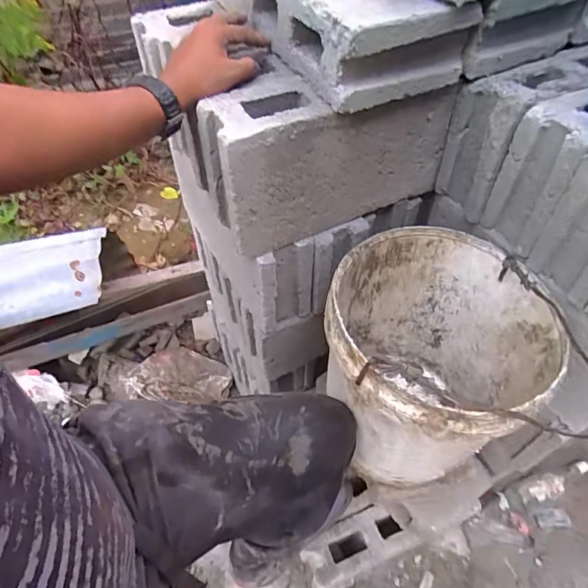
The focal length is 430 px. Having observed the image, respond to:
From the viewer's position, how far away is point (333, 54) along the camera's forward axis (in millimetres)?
452

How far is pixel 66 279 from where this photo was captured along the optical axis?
100.0 centimetres

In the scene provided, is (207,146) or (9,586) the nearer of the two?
(9,586)

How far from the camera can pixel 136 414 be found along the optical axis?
51.8 centimetres

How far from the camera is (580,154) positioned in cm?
46.3

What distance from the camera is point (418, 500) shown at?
2.681 feet

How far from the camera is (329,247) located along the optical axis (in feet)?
2.183

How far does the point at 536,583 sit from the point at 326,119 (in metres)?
1.345

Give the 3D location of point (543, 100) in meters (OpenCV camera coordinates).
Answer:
(0.302, -0.234, 0.520)

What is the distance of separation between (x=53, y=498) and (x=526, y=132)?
0.597 metres

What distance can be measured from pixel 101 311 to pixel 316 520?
3.309ft

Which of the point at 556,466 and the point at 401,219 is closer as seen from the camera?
the point at 401,219

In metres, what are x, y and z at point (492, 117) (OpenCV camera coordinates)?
(0.249, -0.222, 0.538)

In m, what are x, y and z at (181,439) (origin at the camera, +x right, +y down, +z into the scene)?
(-0.136, 0.176, 0.519)

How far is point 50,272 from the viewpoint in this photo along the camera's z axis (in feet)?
3.323

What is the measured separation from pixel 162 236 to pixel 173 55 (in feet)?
3.325

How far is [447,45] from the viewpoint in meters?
0.487

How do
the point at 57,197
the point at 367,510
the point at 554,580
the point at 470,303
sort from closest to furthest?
the point at 470,303, the point at 367,510, the point at 554,580, the point at 57,197

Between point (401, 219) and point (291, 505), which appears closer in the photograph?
point (291, 505)

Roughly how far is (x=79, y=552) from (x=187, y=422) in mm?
240

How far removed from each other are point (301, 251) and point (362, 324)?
0.232 meters

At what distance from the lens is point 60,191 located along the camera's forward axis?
157.9 cm

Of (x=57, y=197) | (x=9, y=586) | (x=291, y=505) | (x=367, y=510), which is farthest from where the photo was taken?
(x=57, y=197)
